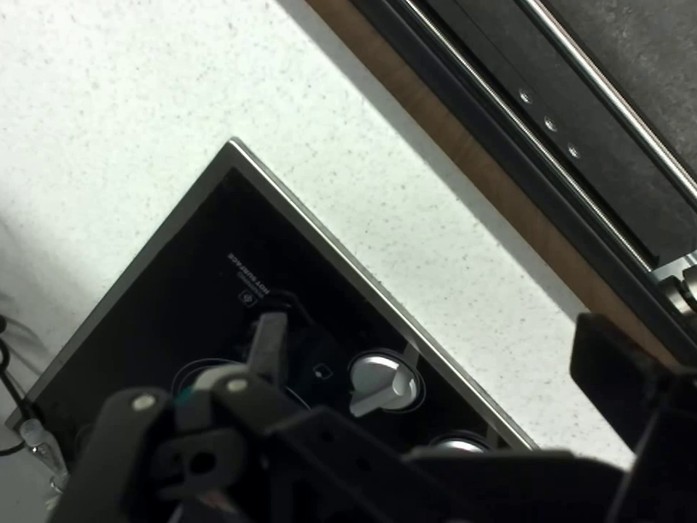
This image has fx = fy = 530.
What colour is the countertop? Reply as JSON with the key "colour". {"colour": "white"}
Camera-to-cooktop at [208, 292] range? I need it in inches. 13.7 inches.
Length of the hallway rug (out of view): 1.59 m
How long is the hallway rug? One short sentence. The hallway rug is 1.59 m long.
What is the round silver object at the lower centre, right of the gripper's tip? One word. Knob
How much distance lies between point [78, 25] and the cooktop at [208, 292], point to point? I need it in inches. 6.7 inches.
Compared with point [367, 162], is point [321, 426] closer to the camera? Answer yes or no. Yes.
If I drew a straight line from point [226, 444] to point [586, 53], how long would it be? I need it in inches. 18.4 inches.
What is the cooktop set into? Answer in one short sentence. The cooktop is set into the speckled countertop.
